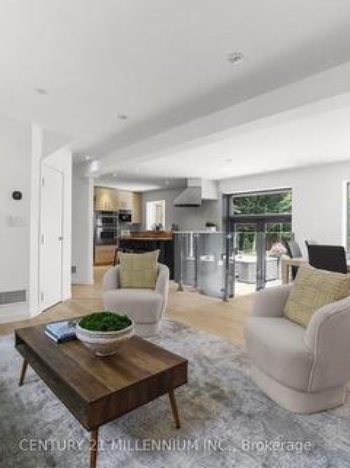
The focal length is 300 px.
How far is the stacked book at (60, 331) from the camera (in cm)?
193.5
